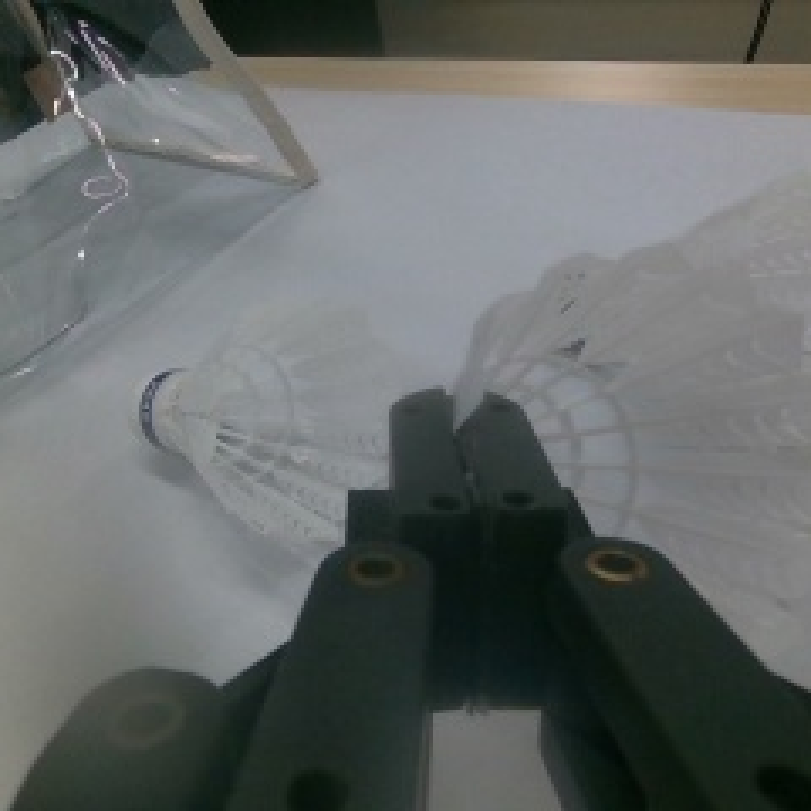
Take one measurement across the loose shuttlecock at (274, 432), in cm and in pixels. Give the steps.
Physical size ≈ 6.2 cm
Endpoints: (215, 495), (369, 334)
Size in the image = √((369 - 215)² + (495 - 334)²) = 223 px
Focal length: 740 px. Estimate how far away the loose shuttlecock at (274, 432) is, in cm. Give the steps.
Distance = focal length × physical size / size in the image = 740 × 6.2 / 223 = 20.6 cm
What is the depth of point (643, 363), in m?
0.15
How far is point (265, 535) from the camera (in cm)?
19.6
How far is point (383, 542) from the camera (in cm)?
7.8
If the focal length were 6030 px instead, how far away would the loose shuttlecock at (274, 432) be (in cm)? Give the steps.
Distance = focal length × physical size / size in the image = 6030 × 6.2 / 223 = 167.7 cm
